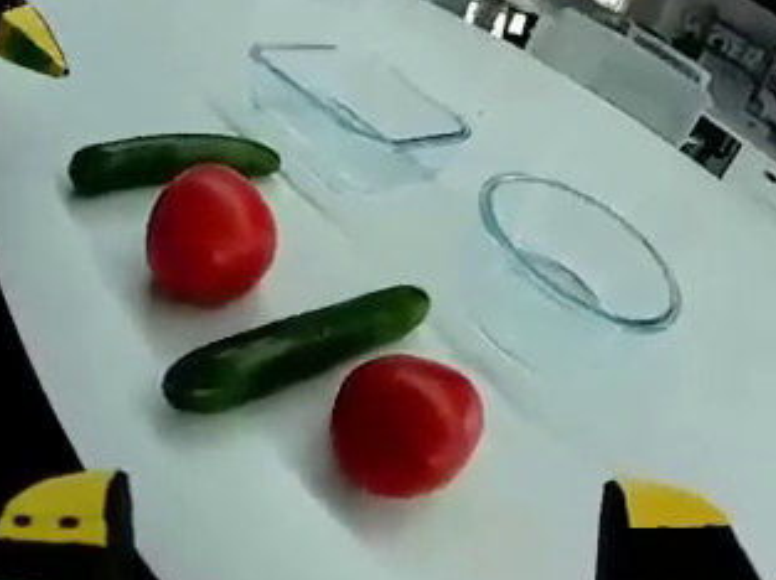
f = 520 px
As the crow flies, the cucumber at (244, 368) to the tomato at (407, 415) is 0.075 m.
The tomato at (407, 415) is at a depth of 0.203 m.
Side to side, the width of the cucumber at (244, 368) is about 0.030 m.
